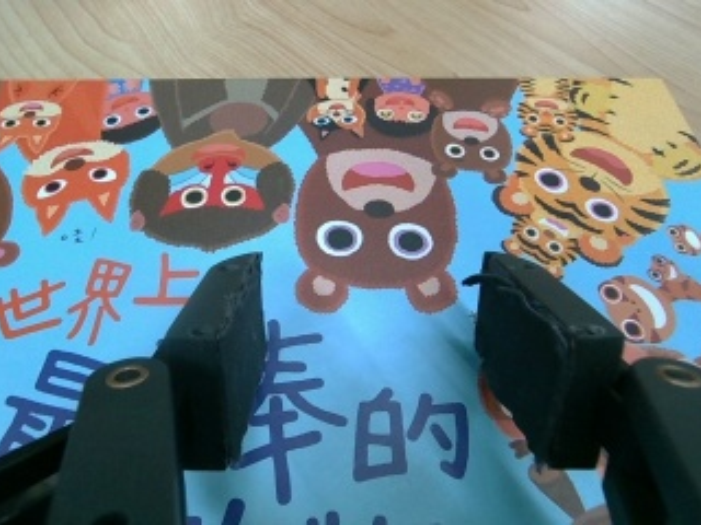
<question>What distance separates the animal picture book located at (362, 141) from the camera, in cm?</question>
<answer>It's about 14.2 centimetres away.</answer>
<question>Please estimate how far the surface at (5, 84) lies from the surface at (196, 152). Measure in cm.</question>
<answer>Close to 7.4 centimetres.</answer>
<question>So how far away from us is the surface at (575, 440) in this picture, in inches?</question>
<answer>The surface at (575, 440) sits about 2.8 inches away.</answer>
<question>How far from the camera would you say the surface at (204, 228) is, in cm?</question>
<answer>Its depth is about 12.4 centimetres.</answer>
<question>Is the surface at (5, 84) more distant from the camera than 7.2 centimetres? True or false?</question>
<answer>true</answer>
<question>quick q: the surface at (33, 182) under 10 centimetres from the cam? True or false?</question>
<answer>false</answer>
